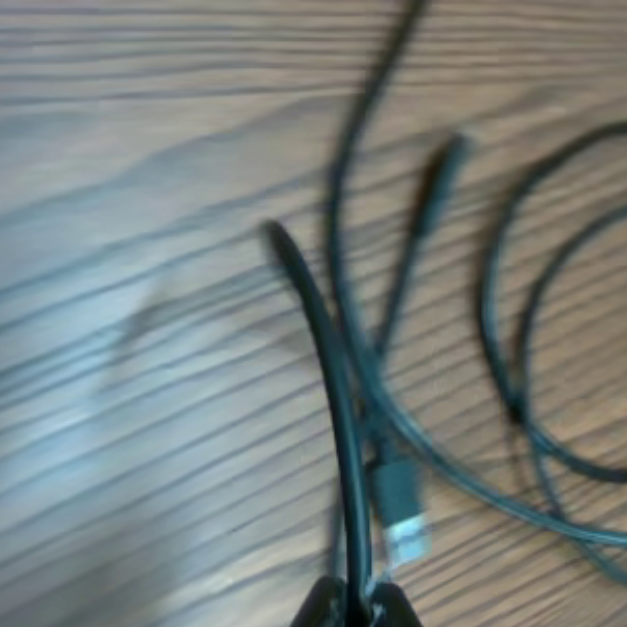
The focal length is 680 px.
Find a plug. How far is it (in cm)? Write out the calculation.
Location: (395, 476)
Opposite edges: (389, 458), (413, 559)
Size in the image = √((413 - 389)² + (559 - 458)²) = 104 px
Physical size ≈ 3.1 cm
Depth = focal length × physical size / size in the image = 680 × 3.1 / 104 = 20.3 cm
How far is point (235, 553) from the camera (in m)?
0.174
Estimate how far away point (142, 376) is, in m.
0.166
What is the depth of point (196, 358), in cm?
17.3
